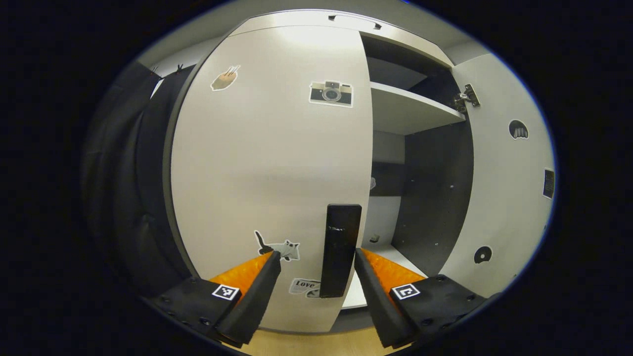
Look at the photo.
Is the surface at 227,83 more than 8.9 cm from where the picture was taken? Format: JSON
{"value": true}
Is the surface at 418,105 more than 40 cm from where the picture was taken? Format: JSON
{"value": false}
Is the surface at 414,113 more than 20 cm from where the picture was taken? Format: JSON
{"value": true}
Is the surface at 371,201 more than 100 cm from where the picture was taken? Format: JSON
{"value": false}
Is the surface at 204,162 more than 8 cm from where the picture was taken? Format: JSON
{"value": true}
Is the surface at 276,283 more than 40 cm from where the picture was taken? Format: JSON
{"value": false}
